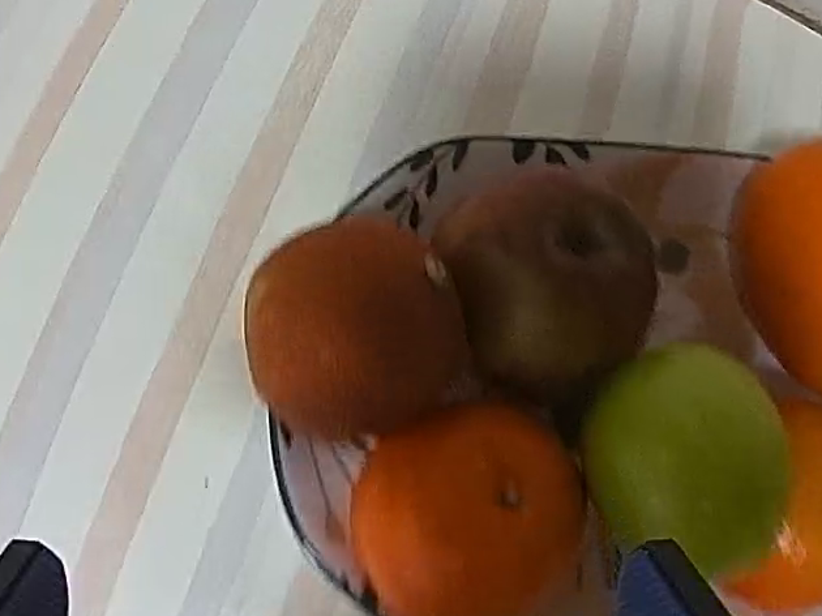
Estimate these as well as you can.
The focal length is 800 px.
1. If the brownish fruit at 358,345 is to end up where the green fruit at 684,445 is now, must it go right or left in the camera view?
(1) left (2) right
2
2. Scanning the image like a line of English text, which would you come to first, the brownish fruit at 358,345 or the green fruit at 684,445?
(1) the brownish fruit (2) the green fruit
1
3. In a y-up frame laid over the photo, is the y component of the offset vector from the green fruit at 684,445 toward the brownish fruit at 358,345 positive or negative?
(1) negative (2) positive
2
